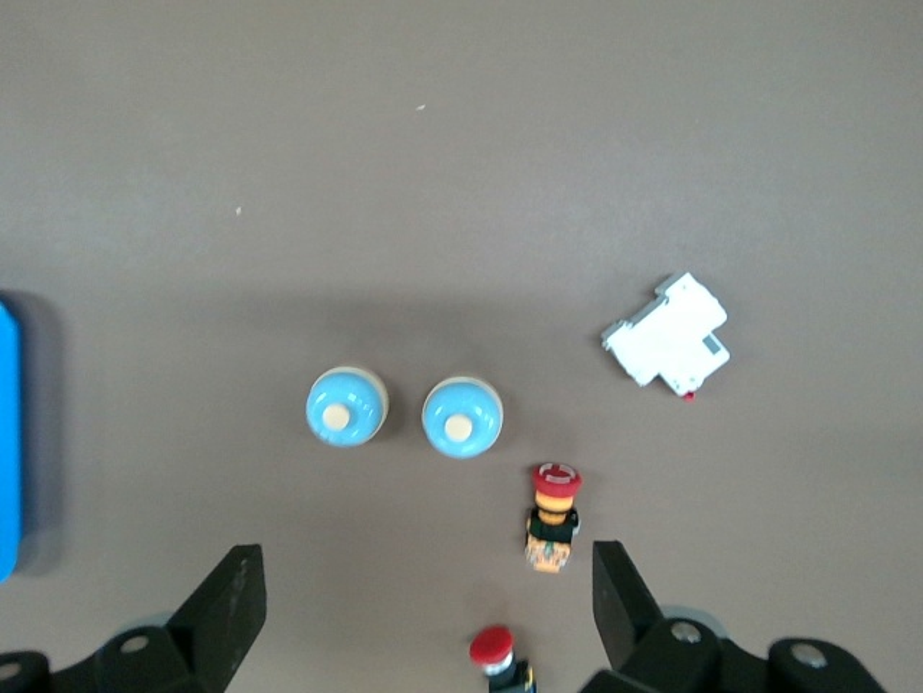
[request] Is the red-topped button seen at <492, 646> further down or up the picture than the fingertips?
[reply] down
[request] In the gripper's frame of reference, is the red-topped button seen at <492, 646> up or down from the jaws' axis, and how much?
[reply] down: 216mm
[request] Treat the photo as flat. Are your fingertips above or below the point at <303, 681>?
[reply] above
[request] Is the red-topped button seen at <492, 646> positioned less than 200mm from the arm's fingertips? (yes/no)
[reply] no
